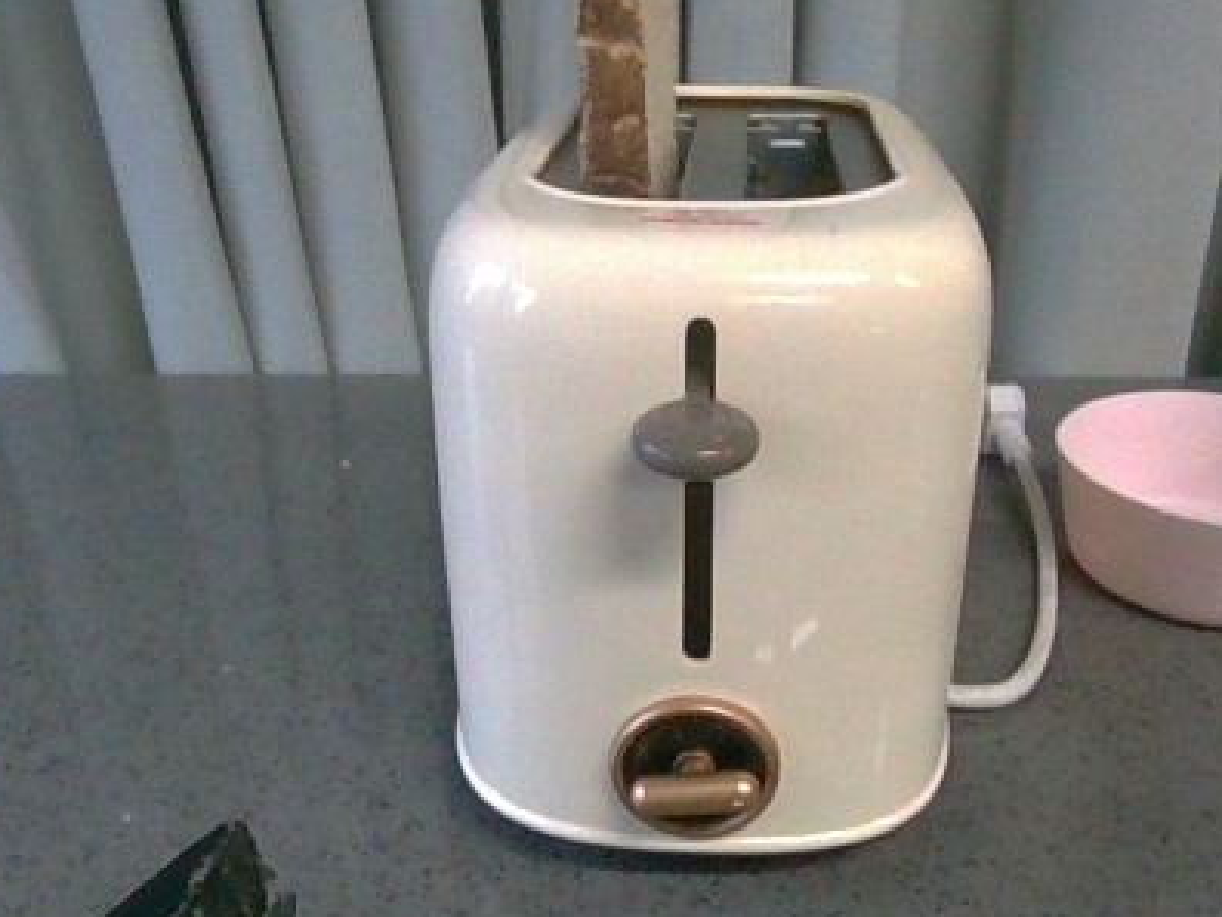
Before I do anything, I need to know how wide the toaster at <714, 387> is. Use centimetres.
12.0 cm
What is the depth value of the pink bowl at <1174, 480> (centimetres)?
48.8 cm
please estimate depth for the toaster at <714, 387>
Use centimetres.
24.7 cm
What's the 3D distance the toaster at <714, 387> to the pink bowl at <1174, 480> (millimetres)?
311 mm
